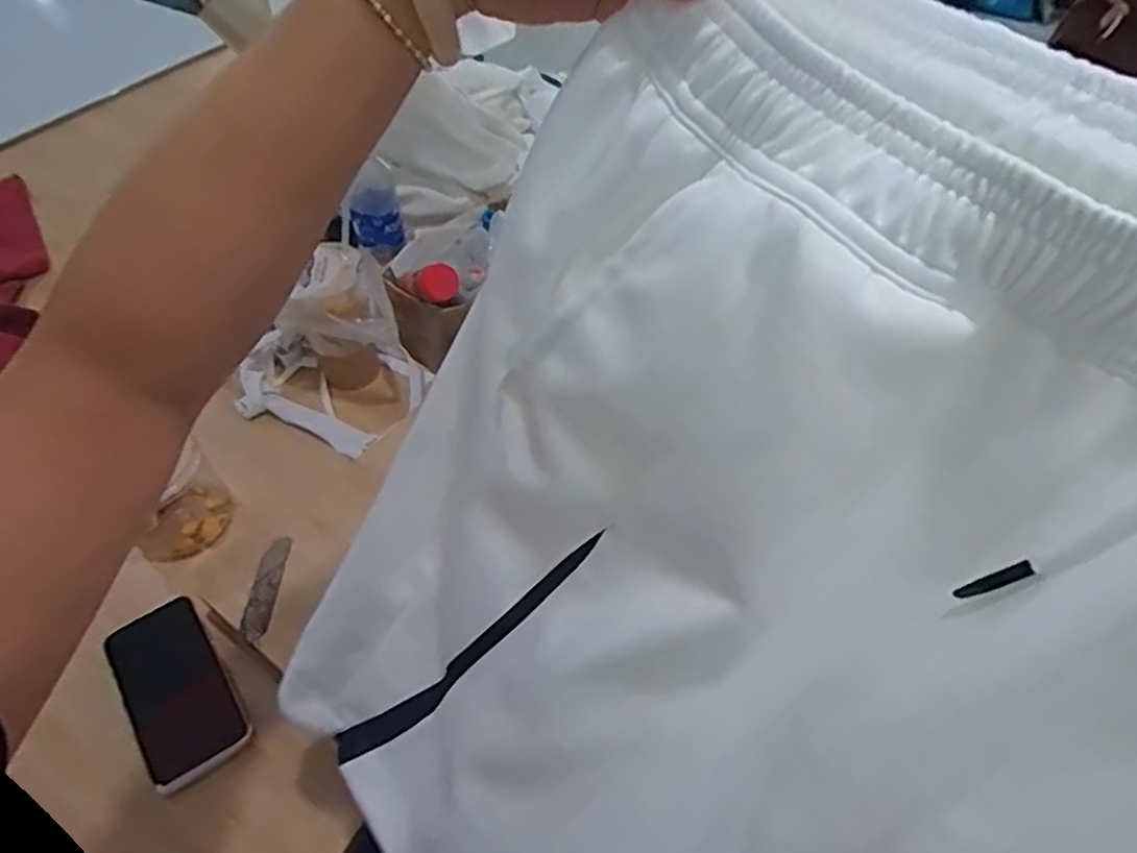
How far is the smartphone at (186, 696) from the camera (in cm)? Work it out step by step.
Edge pixels: (137, 618), (210, 771)
Actual span across the line of sight ~ 14.5 cm
Span in the image = sqrt((210 - 137)**2 + (771 - 618)**2) = 170 px
Focal length ~ 710 px
Depth = focal length * actual span / span in the image = 710 * 14.5 / 170 = 60.6 cm
